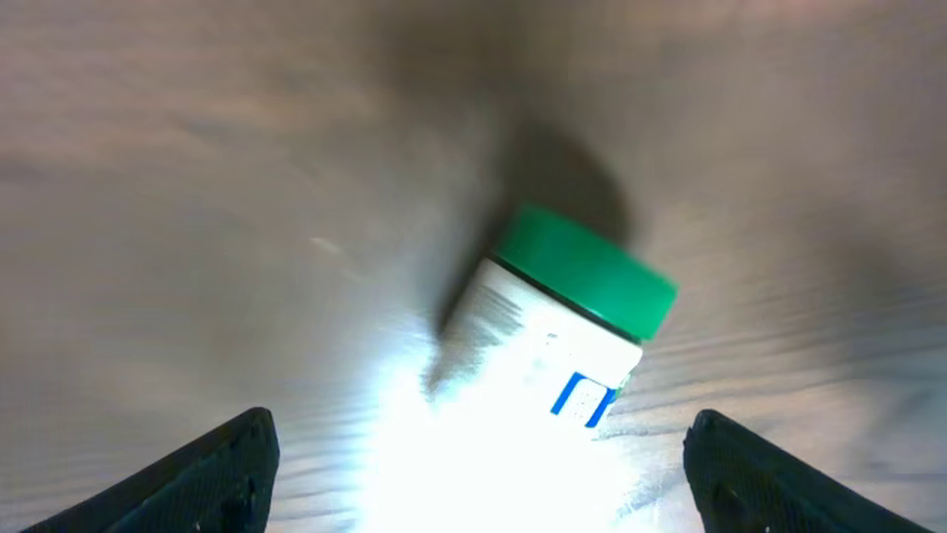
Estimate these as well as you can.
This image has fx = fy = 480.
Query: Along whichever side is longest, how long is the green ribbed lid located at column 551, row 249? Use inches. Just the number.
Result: 2.7
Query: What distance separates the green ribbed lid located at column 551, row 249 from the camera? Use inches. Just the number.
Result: 6.7
